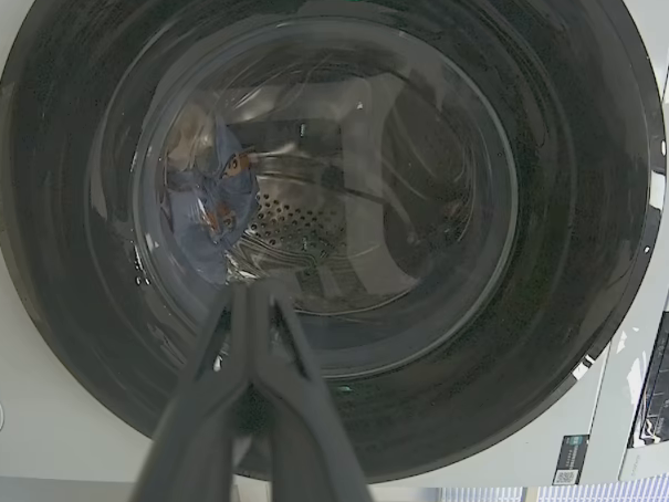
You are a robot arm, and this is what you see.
The depth of the surface at (442, 275) is 0.423 meters.
From where the picture was taken, the surface at (42, 395) is about 0.477 meters away.
Of the surface at (375, 201) and the surface at (361, 0), the camera is farther from the surface at (375, 201).
Measured from the camera, the surface at (119, 455) is 0.510 meters away.
